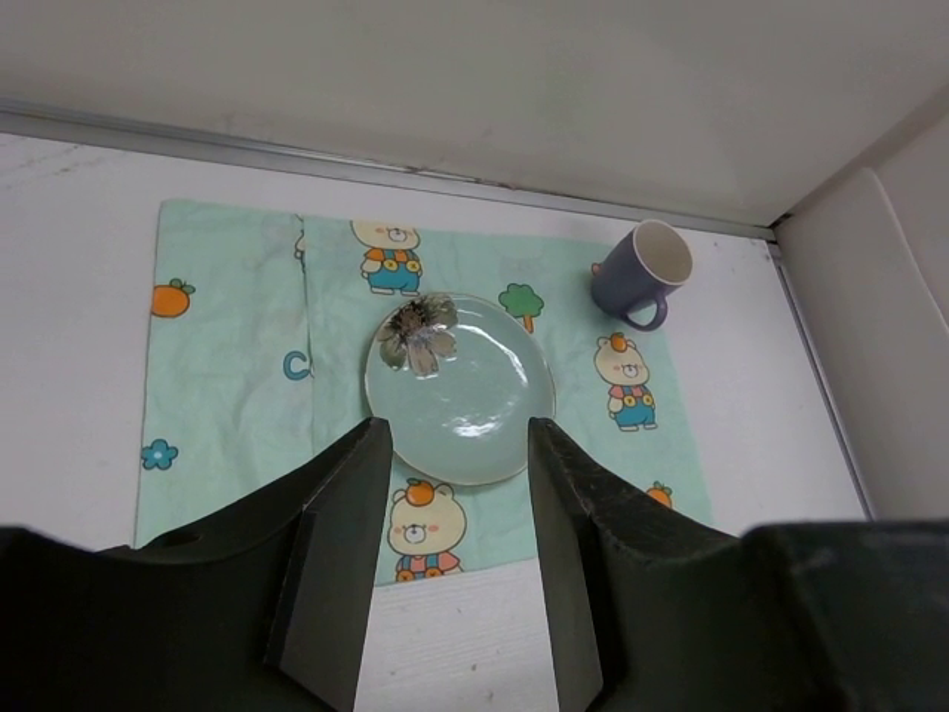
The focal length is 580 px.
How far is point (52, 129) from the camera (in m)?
0.518
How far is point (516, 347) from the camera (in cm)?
62.3
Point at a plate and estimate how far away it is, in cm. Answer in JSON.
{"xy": [460, 419], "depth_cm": 56.5}
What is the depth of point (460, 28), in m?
0.518
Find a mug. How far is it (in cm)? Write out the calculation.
Position in the image: (650, 263)
Opposite edges: (616, 317), (668, 225)
Span in pixels = sqrt((668 - 616)^2 + (317 - 225)^2) = 106 px
Actual span ≈ 11.7 cm
Distance from the camera = focal length * actual span / span in pixels = 580 * 11.7 / 106 = 64.0 cm
